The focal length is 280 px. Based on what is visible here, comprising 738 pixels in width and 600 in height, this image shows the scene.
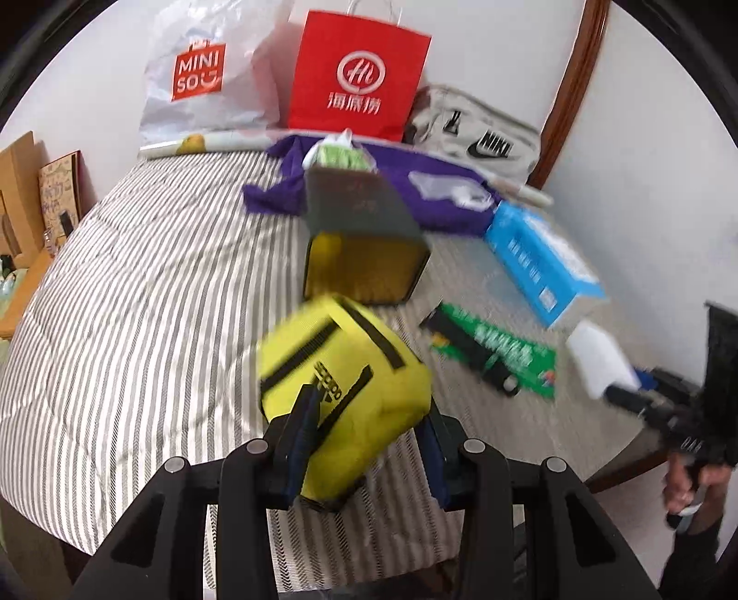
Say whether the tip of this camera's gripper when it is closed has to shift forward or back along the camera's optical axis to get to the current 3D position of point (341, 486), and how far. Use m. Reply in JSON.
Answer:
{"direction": "back", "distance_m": 0.035}

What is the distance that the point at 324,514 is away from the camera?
11.7cm

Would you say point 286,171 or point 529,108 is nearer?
point 286,171

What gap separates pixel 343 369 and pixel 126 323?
0.559ft

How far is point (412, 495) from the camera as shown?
0.433 ft

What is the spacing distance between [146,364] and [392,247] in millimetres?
174

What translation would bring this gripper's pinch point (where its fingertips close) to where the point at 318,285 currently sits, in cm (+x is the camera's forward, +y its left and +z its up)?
(5.4, 3.0, 5.8)

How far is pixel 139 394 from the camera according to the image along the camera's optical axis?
0.125 metres

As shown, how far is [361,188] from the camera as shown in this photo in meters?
0.205

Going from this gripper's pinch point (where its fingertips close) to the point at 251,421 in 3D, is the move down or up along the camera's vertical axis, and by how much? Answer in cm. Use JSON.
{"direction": "down", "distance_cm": 2.0}

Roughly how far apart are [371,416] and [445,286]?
190 mm

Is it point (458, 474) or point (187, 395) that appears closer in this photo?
point (458, 474)

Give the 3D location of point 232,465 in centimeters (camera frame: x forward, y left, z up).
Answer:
(6.5, 3.6, -4.0)

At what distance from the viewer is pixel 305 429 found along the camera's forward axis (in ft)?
0.286

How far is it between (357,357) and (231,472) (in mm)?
60

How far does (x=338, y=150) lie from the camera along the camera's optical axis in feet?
0.930

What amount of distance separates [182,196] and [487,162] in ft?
1.846

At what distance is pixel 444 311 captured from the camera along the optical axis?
0.225m

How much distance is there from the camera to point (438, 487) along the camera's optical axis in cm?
6.9

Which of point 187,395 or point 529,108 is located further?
point 529,108

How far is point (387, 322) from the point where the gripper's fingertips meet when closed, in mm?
85

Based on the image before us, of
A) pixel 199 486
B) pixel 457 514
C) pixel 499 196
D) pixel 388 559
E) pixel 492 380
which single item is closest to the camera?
pixel 199 486

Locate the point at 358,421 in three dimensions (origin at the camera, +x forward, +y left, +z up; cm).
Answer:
(9.1, 0.2, -3.4)

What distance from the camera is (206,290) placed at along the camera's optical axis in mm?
187

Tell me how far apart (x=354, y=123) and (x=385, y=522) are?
0.569 metres

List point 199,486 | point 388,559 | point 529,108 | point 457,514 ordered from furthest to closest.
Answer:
point 529,108 → point 457,514 → point 388,559 → point 199,486

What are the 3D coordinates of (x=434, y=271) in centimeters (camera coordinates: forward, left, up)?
(26.3, -6.7, 4.7)
